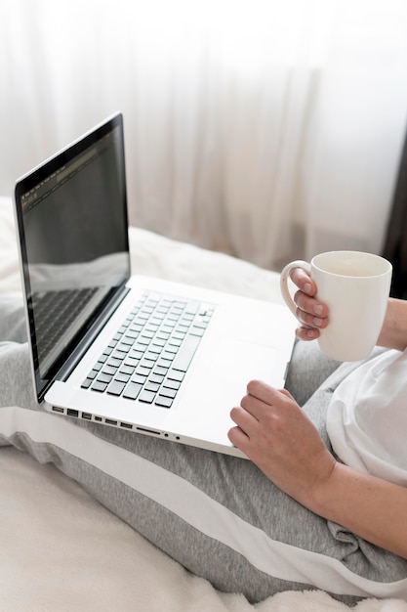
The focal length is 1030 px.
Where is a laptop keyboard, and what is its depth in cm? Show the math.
Location: (151, 350)
Endpoints: (109, 394), (198, 301)
Apparent size = sqrt((198 - 109)^2 + (394 - 301)^2) = 129 px
Actual size: about 15.3 cm
Distance from the camera = focal length * actual size / apparent size = 1030 * 15.3 / 129 = 122.2 cm
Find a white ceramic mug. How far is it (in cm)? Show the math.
Location: (346, 299)
Endpoints: (336, 251), (360, 359)
Apparent size = sqrt((360 - 336)^2 + (359 - 251)^2) = 111 px
Actual size: about 11.3 cm
Distance from the camera = focal length * actual size / apparent size = 1030 * 11.3 / 111 = 104.9 cm
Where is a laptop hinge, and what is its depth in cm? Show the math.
Location: (90, 335)
Endpoints: (40, 400), (126, 286)
Apparent size = sqrt((126 - 40)^2 + (400 - 286)^2) = 143 px
Actual size: about 17.1 cm
Distance from the camera = focal length * actual size / apparent size = 1030 * 17.1 / 143 = 123.2 cm
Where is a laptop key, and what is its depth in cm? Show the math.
Location: (186, 353)
Endpoints: (178, 369), (195, 335)
Apparent size = sqrt((195 - 178)^2 + (369 - 335)^2) = 38 px
Actual size: about 4.5 cm
Distance from the camera = focal length * actual size / apparent size = 1030 * 4.5 / 38 = 122.0 cm
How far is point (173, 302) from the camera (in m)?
1.34
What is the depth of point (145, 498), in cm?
110.2
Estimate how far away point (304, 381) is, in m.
1.27
